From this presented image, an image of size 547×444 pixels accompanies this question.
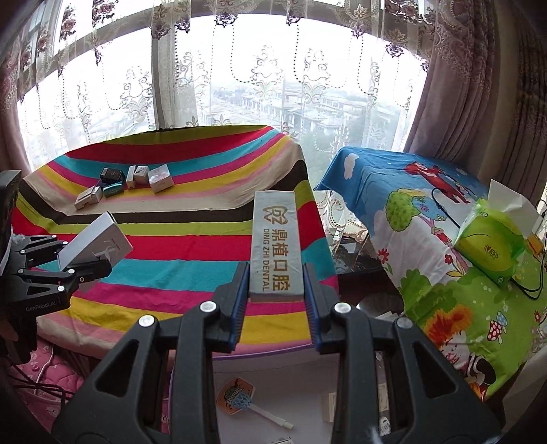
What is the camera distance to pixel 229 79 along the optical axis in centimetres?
53.7

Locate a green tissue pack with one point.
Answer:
(492, 242)

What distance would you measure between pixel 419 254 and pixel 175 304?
0.40 m

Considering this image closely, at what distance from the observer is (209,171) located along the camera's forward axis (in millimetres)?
568

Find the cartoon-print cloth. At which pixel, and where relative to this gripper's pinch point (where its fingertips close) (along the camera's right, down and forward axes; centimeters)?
(393, 191), offset (23.3, -7.9, 24.7)

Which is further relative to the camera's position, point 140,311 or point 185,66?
point 185,66

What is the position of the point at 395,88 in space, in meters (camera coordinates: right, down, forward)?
(0.425, -0.445, 0.571)

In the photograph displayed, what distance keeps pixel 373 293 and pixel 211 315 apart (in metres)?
1.09

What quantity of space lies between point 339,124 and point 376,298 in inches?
32.49

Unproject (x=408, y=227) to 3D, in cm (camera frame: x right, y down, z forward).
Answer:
(23.4, 2.7, 32.3)

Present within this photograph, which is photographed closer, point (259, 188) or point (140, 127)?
point (259, 188)

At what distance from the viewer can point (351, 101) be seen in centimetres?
61.1

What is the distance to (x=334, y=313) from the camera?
0.07m

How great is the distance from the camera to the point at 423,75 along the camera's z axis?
21.08 inches

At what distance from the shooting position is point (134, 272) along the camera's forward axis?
29.8 cm

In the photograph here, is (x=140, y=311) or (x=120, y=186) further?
(x=120, y=186)

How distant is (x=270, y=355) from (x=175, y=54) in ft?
2.54

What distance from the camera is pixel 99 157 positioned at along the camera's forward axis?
52.5 cm

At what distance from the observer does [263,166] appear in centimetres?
48.0
